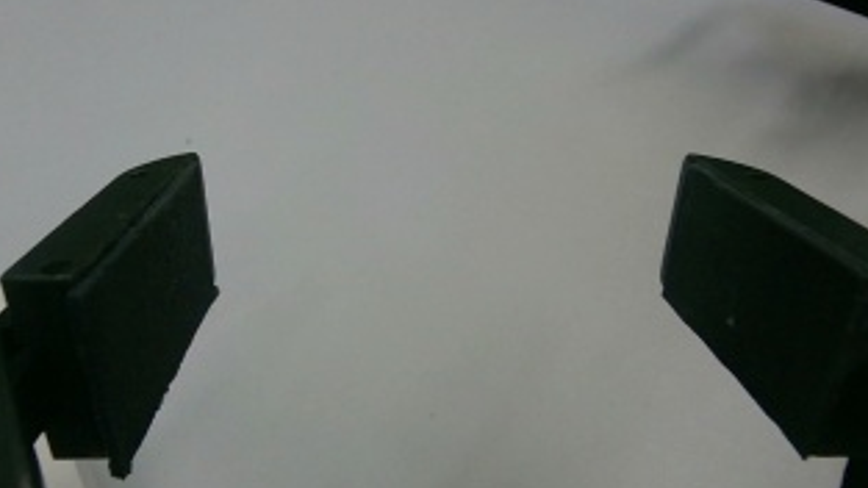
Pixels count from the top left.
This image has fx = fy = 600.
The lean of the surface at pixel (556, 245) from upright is 90°.
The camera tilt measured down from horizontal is 45°.
